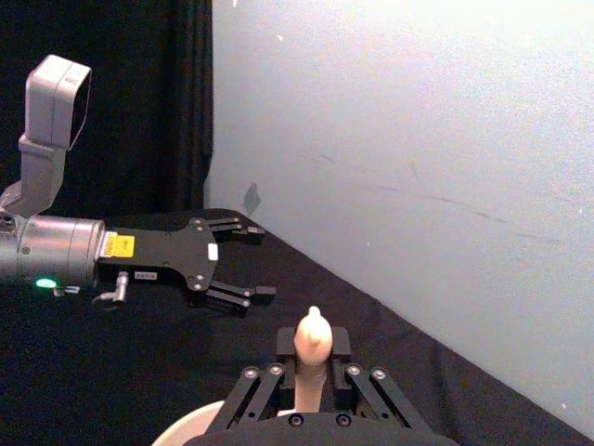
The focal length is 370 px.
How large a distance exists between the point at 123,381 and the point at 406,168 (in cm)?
40.6

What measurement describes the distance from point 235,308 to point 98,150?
71.1cm

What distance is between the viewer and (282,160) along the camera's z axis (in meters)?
0.70

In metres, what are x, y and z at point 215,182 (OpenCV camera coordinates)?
(-0.201, -0.103, 0.926)

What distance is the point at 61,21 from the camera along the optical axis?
73.2 centimetres

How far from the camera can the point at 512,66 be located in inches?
14.63

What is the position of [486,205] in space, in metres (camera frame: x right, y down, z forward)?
(0.216, -0.020, 0.409)

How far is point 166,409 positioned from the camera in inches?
12.54

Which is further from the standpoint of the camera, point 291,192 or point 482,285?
point 291,192

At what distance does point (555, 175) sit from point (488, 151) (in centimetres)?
7.0

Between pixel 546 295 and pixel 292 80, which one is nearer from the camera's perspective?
pixel 546 295

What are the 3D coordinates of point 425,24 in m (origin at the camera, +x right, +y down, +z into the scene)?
(0.158, -0.241, 0.440)

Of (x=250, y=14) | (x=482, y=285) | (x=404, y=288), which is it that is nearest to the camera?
(x=482, y=285)

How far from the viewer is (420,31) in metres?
0.45

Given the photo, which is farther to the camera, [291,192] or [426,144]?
[291,192]

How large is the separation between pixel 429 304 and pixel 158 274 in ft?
1.14

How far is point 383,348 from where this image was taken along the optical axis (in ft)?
1.43

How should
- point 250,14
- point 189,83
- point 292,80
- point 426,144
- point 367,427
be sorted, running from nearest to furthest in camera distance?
point 367,427 < point 426,144 < point 292,80 < point 250,14 < point 189,83

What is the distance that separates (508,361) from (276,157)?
0.50 meters

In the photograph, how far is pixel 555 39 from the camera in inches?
13.43

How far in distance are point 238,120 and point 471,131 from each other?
52.3cm

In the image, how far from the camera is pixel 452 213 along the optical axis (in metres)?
0.44

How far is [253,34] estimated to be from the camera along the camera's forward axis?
0.72 meters
